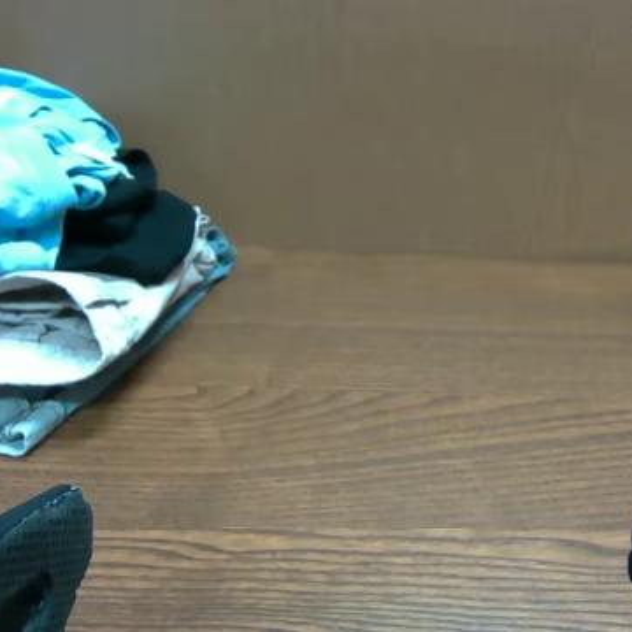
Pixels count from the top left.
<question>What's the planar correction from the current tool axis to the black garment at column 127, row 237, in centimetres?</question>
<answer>16.7 to the left / 5.4 down</answer>
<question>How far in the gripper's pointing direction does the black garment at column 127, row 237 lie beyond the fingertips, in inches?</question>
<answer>12.3</answer>
